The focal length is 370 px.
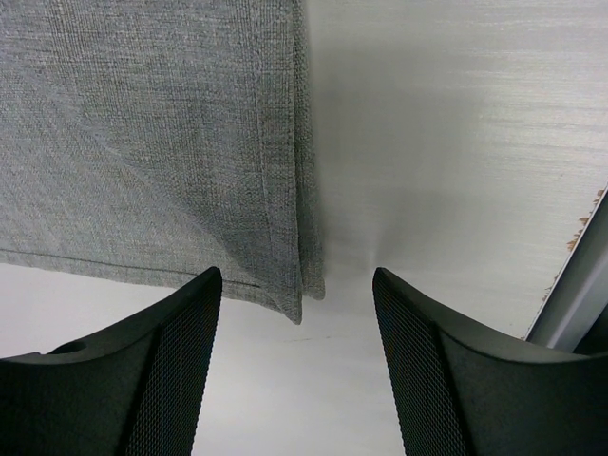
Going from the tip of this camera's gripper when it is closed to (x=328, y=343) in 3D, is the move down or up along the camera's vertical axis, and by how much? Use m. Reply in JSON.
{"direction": "down", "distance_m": 0.041}

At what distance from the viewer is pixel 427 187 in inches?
5.02

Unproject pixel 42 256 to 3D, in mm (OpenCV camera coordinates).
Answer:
(-146, 15, 206)

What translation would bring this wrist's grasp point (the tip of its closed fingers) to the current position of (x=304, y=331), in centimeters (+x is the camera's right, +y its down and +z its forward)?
(0.3, 3.4, 4.3)

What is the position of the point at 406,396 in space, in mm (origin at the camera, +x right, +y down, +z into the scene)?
(29, 48, 108)

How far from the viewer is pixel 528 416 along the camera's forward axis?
55 millimetres

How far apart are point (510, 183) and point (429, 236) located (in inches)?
1.29

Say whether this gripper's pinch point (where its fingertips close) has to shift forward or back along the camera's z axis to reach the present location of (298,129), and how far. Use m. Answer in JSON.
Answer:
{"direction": "back", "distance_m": 0.027}

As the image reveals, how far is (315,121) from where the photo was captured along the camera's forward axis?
0.122 metres

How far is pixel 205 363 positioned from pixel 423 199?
0.093 metres

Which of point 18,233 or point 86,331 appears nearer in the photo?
point 18,233

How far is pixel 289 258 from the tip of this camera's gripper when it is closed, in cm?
1.0

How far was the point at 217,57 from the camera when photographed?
113mm

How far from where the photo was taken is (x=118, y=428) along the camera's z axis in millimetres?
68

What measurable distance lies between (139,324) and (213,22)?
0.282 ft

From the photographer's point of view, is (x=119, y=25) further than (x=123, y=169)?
No

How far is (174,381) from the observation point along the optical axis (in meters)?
0.093

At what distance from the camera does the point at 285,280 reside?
0.539ft

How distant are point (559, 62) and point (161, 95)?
119 millimetres

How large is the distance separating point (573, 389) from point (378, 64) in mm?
92

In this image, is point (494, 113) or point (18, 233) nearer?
point (494, 113)

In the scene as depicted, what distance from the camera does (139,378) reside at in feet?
0.243

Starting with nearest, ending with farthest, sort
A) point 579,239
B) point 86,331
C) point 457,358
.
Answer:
point 457,358 < point 579,239 < point 86,331

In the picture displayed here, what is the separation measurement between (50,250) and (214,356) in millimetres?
110

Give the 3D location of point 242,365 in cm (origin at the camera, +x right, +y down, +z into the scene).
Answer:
(-3.8, 8.3, 22.8)

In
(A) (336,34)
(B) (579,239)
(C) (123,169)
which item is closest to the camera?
(A) (336,34)

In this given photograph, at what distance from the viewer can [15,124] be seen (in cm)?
15.1
